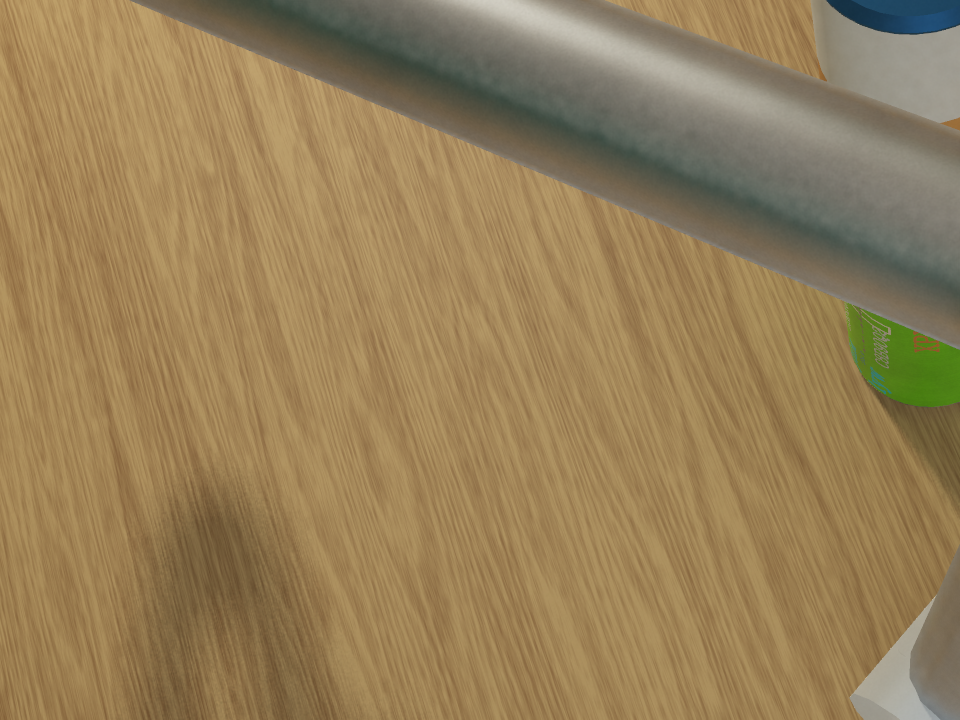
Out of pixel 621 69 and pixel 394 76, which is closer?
pixel 621 69

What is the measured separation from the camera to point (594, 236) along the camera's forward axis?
112.8 centimetres

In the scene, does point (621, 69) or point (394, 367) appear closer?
point (621, 69)

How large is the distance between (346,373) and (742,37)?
0.26m

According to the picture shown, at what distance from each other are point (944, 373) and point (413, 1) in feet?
1.68

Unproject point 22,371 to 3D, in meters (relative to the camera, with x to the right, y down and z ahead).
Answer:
(-0.230, 0.006, 1.160)

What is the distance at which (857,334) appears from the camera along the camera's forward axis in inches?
40.40

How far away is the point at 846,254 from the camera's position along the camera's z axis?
506mm

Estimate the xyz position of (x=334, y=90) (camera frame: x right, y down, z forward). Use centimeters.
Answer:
(-7.5, -13.9, 119.2)

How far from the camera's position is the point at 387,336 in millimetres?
1128

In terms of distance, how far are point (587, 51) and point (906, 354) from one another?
49.5 cm

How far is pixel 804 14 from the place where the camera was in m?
1.16

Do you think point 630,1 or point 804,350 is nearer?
point 804,350

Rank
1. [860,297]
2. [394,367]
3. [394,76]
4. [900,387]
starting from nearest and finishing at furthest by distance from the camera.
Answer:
[860,297] → [394,76] → [900,387] → [394,367]

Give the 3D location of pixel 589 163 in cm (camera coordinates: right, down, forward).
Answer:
(2.6, -4.6, 54.3)

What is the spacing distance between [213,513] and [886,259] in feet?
2.14

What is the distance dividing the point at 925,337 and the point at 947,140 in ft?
1.61

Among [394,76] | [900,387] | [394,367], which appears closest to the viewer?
[394,76]

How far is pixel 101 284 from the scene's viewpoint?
117.2cm

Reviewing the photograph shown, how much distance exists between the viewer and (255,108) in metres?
1.20

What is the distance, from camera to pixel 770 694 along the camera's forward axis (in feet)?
3.34

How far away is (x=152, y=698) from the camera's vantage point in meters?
1.07

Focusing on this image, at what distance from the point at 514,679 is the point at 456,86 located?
1.735 ft
